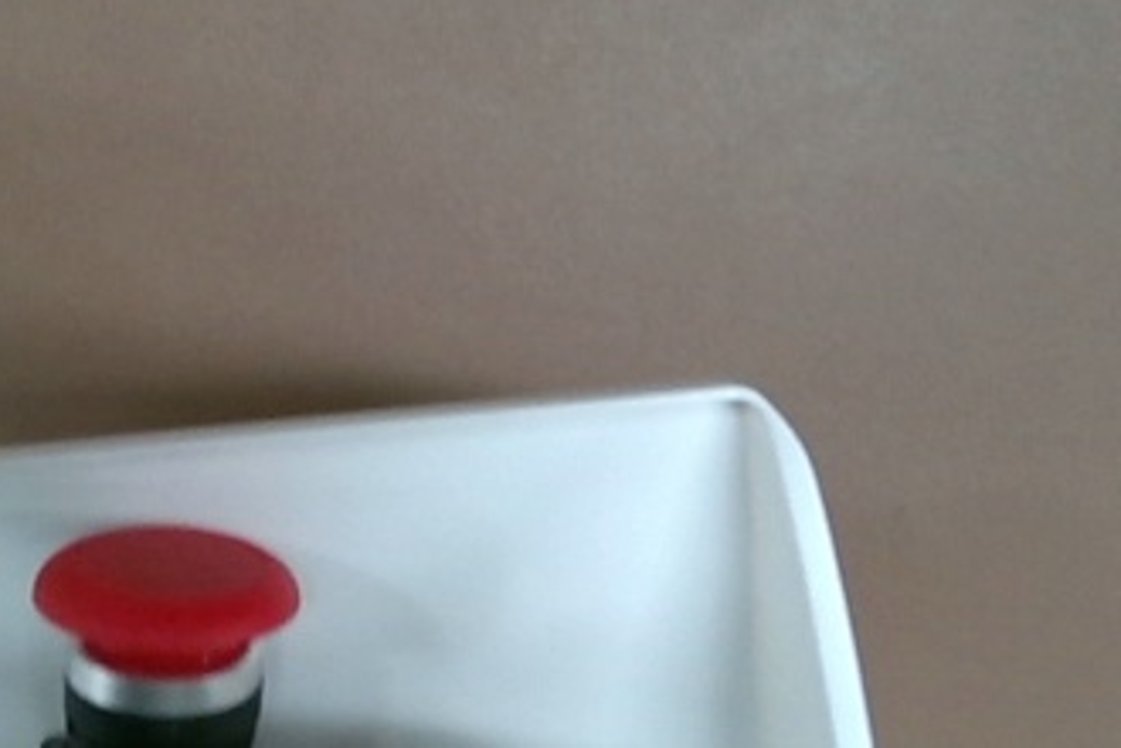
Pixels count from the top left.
1. What length does the red cap near [161, 600] have?
It comes to about 0.040 m.
